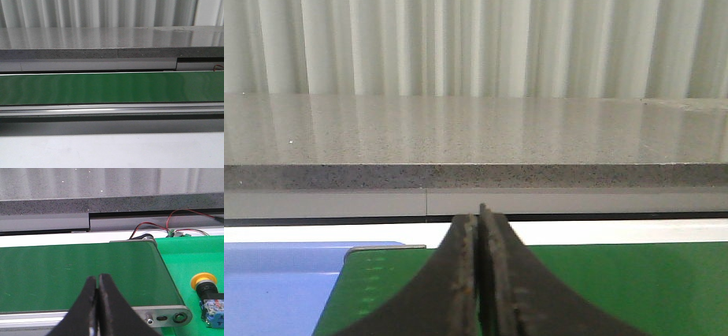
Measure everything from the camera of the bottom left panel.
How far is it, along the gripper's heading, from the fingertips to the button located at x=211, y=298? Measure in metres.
0.17m
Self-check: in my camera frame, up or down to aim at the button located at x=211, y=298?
down
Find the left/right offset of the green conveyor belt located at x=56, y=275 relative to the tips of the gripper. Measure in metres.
left by 0.06m
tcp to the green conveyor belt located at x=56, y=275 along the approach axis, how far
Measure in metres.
0.18m
